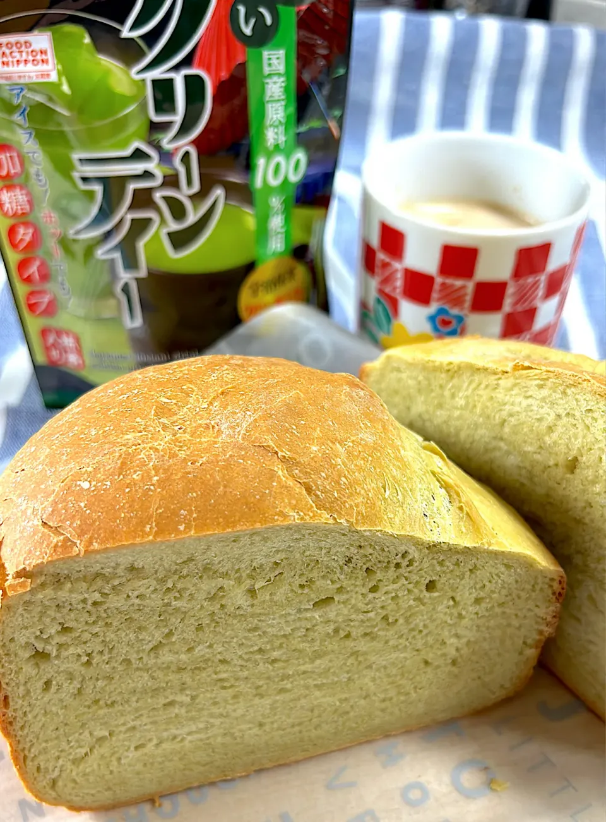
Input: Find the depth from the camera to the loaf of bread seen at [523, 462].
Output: Close to 31.8 cm.
